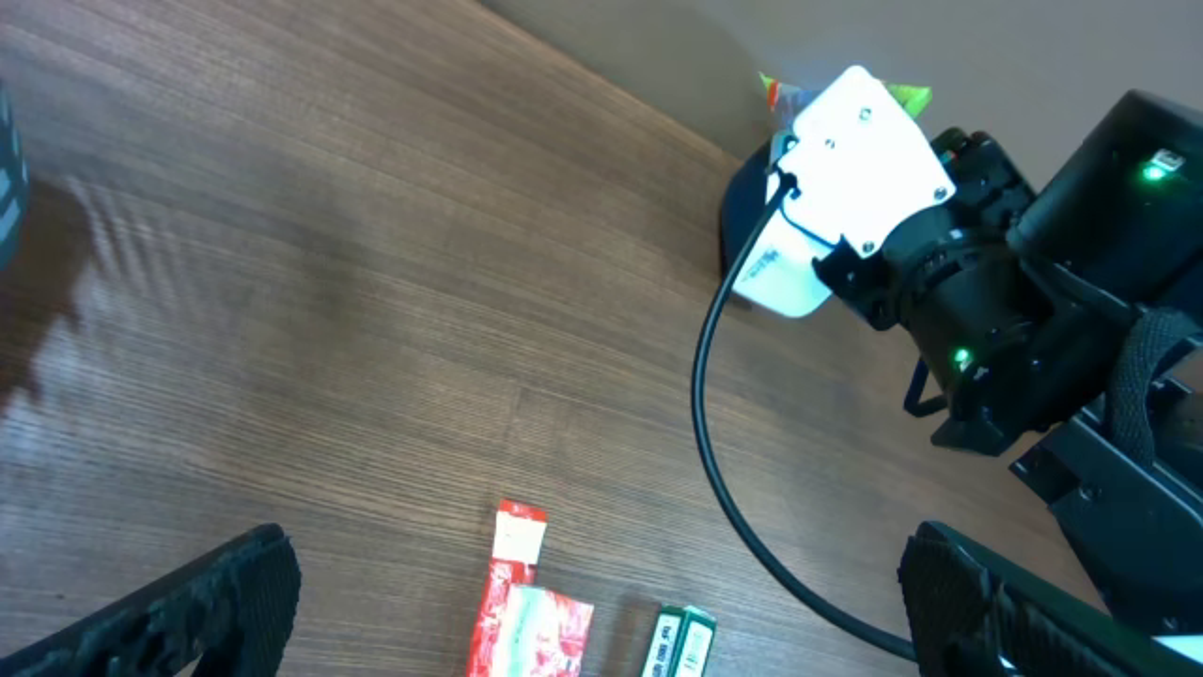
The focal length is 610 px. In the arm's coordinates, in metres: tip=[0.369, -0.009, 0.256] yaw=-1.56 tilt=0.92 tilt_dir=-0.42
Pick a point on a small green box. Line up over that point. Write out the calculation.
Small green box: at (683, 632)
Where the gripper would land: (352, 558)
Error right in the picture ≈ 0.191 m
Error up in the picture ≈ -0.041 m
Picture right, in the arm's axes = (cos(yaw), sin(yaw)) = (cos(-1.56), sin(-1.56)) = (0.011, -1.000)
Picture up, in the arm's axes = (-sin(yaw), cos(yaw)) = (1.000, 0.011)
Move = error right · picture right + error up · picture up = 0.191 · (0.011, -1.000) + (-0.041) · (1.000, 0.011) = (-0.039, -0.191) m
New position = tip + move = (0.369, -0.009) + (-0.039, -0.191) = (0.330, -0.200) m
Length of the move = √((-0.039)² + (-0.191)²) = 0.195 m
Lined up already (within 0.02 m)? 0.195 ≥ 0.02, so no
